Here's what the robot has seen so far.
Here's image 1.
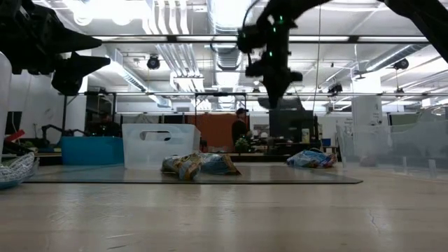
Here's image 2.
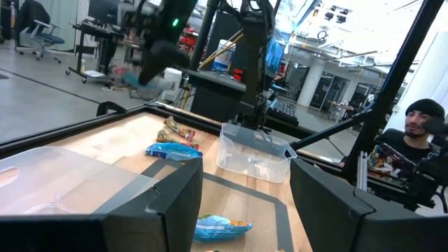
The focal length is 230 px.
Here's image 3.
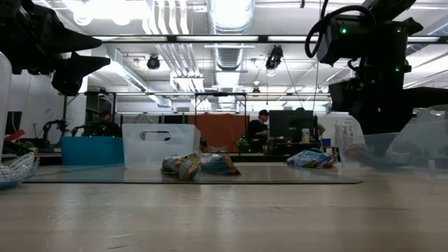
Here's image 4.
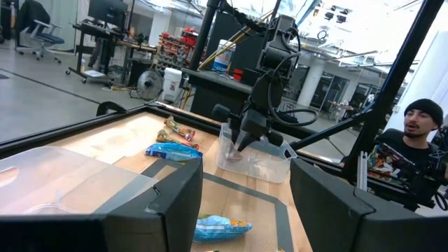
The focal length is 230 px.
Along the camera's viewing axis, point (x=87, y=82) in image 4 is 10.7 feet out.
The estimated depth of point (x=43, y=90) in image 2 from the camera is 8.6 feet.
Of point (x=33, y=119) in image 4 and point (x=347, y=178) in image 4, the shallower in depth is point (x=347, y=178) in image 4.
